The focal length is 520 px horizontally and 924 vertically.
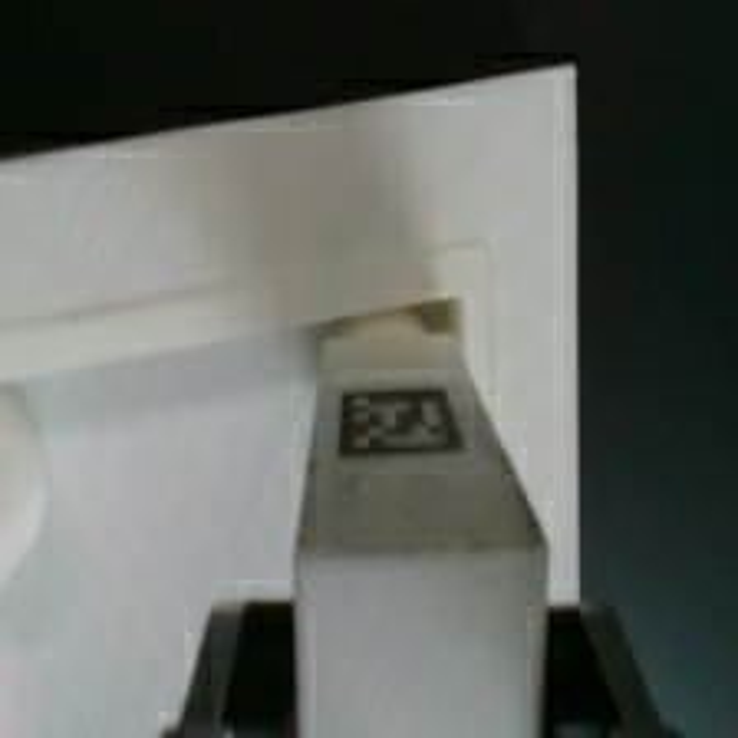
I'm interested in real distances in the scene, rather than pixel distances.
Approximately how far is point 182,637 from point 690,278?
6.46 inches

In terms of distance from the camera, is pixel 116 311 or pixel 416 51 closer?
pixel 116 311

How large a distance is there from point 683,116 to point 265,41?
11.7 cm

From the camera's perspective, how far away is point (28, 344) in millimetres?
119

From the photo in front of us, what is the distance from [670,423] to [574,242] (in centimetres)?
6.3

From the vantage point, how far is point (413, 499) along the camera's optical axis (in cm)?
7.1

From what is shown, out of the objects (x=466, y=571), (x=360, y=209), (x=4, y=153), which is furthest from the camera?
(x=4, y=153)

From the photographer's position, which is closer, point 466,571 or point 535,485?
point 466,571

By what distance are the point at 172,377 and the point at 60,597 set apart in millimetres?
53

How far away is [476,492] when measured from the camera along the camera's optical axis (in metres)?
0.072

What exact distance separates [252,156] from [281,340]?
0.131ft

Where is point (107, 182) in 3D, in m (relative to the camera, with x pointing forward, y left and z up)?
(0.114, 0.058, 0.022)

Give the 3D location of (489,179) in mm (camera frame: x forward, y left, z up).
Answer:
(120, -26, 24)

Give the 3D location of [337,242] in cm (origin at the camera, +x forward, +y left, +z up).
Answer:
(12.0, 0.8, 1.6)

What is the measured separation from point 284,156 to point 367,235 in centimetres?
2.1

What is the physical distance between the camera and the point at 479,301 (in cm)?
12.4

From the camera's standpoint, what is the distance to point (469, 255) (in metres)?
0.122

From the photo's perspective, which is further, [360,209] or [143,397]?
[143,397]

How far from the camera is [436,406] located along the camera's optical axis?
89mm

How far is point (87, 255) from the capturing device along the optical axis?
11.7 cm

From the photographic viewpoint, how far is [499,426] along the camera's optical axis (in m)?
0.129

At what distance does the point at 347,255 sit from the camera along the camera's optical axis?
120 millimetres

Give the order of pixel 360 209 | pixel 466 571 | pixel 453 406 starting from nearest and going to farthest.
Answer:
pixel 466 571 → pixel 453 406 → pixel 360 209
